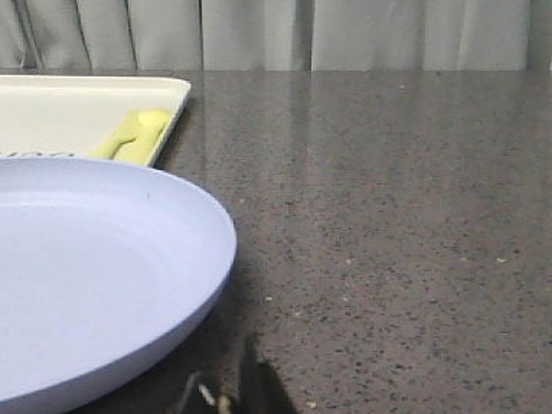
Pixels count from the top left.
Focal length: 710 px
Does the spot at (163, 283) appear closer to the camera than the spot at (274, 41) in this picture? yes
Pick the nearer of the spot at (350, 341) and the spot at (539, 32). Measured from the camera, the closer of the spot at (350, 341) and the spot at (539, 32) is the spot at (350, 341).
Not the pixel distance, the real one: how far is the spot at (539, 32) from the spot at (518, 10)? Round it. The 3D distance between the spot at (539, 32) and the spot at (518, 10) comes to 4 cm.
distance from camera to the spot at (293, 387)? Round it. The spot at (293, 387) is at a depth of 26 cm.
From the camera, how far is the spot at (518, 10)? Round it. The spot at (518, 10) has a depth from the camera of 70 cm.
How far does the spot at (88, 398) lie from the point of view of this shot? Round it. The z-distance from the camera to the spot at (88, 398) is 22 cm.
